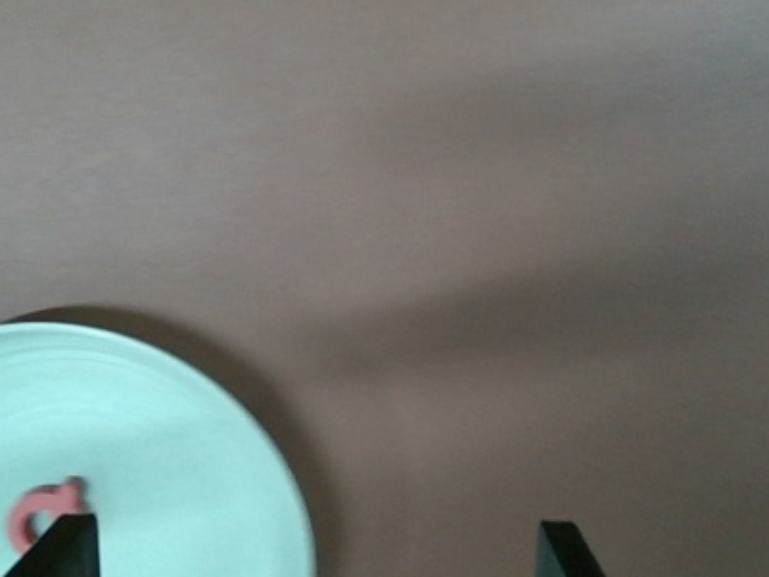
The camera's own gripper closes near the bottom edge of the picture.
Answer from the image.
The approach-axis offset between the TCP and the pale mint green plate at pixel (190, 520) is 14 centimetres.
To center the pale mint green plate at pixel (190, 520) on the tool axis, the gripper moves 6 centimetres left and 5 centimetres down.
